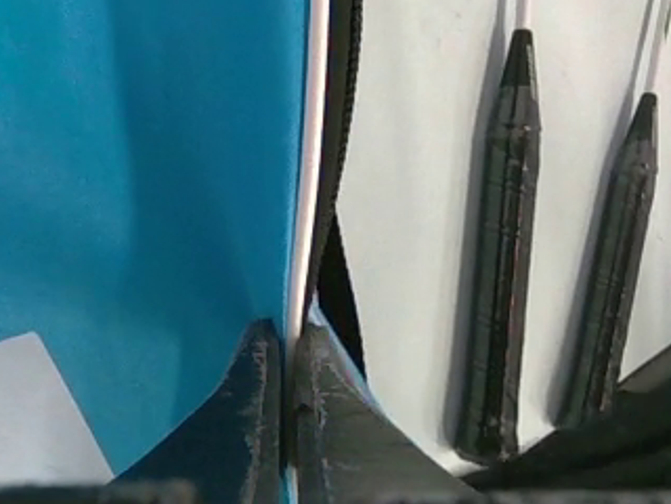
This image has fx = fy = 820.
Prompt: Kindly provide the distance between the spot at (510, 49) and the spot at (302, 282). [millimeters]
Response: That's roughly 300 mm.

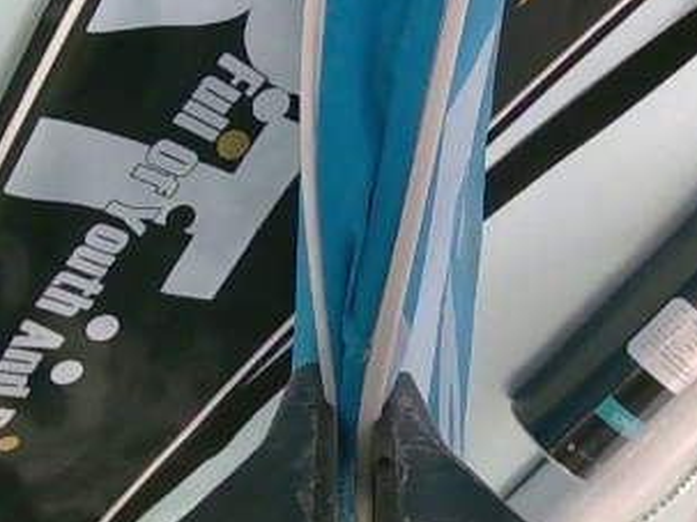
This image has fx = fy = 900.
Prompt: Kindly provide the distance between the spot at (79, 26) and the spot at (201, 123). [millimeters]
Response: That's roughly 56 mm.

